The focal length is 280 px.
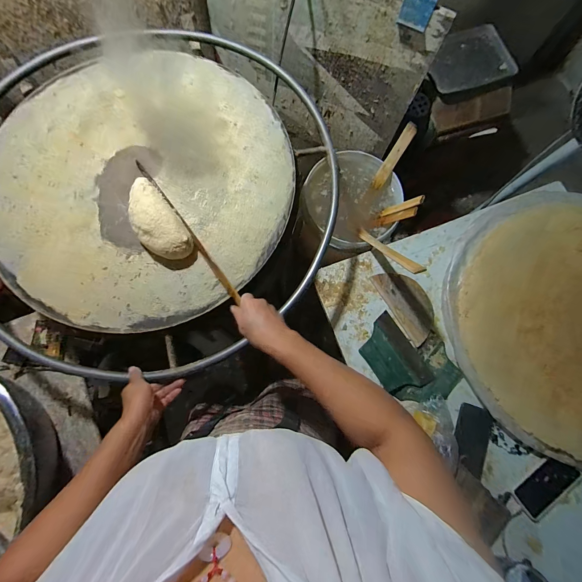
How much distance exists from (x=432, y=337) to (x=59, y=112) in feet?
3.32

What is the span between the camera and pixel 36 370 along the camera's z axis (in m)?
0.72

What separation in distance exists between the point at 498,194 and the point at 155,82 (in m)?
1.17

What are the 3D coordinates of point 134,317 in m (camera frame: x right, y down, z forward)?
(-0.295, 0.051, 0.536)

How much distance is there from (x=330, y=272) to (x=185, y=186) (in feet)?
1.32

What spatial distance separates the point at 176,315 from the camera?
542mm

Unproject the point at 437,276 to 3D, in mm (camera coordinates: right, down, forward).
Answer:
(401, -41, 777)

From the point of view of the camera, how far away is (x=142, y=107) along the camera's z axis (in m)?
0.62

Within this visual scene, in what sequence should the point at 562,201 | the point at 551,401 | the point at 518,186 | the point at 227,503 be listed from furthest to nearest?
the point at 518,186, the point at 562,201, the point at 551,401, the point at 227,503

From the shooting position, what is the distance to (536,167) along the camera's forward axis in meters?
0.94

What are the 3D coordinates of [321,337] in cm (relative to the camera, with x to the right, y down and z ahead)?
(11.9, 17.9, 109.3)

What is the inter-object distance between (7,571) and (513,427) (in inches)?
35.62

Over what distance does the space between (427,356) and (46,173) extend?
38.01 inches

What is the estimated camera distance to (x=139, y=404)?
18.26 inches

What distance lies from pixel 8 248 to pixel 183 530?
2.088ft

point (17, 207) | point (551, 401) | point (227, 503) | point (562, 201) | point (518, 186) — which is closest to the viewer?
point (227, 503)

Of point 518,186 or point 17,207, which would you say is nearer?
point 17,207

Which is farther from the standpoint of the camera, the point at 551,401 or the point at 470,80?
the point at 470,80

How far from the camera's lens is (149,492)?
0.25m

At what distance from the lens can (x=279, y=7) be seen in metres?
0.70

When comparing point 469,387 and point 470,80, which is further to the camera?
point 470,80

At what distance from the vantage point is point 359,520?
0.23m

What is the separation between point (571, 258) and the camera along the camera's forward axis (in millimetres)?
747
